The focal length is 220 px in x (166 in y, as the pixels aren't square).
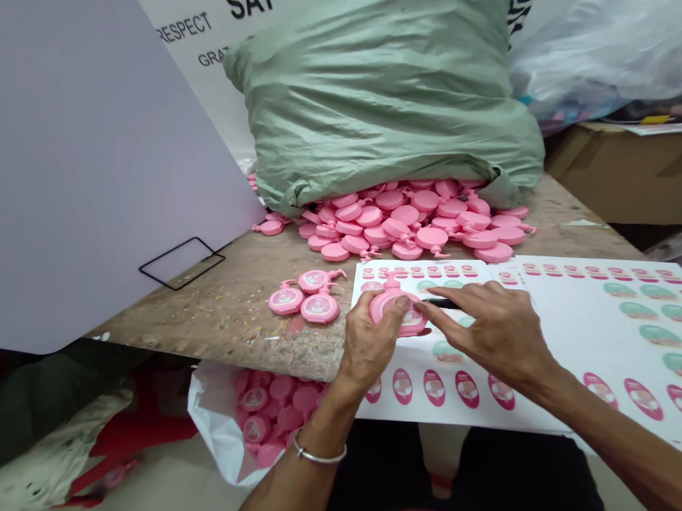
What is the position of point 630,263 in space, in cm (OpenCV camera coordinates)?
(54.2, 2.1, 39.9)

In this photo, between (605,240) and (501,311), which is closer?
(501,311)

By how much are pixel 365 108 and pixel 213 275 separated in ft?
2.050

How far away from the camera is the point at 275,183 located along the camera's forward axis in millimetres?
609

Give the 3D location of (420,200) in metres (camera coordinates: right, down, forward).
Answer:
(0.191, -0.175, 0.528)

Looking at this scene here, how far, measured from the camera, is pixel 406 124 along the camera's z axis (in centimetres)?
48.5

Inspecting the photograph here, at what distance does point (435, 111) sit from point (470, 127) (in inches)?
3.55

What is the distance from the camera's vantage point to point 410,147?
0.495 metres

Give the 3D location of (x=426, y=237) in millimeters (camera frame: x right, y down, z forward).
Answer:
(185, -51, 475)

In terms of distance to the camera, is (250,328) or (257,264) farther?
(257,264)

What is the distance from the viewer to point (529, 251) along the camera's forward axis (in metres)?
0.459

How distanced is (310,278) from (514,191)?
522 millimetres

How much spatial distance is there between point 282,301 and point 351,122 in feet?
1.791

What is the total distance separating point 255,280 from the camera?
513mm

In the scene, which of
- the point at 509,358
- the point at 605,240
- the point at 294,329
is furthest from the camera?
the point at 605,240

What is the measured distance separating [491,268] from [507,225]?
0.164 m

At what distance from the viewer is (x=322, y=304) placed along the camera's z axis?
39.6 centimetres

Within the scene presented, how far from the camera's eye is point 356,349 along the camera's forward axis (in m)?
0.217

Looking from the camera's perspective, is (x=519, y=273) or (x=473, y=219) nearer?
(x=519, y=273)

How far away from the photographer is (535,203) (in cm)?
58.8

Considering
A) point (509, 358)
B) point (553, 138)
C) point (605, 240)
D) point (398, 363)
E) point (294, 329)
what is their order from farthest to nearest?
point (553, 138), point (605, 240), point (294, 329), point (398, 363), point (509, 358)

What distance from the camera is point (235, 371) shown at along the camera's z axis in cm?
63.5

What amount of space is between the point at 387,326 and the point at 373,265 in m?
0.271
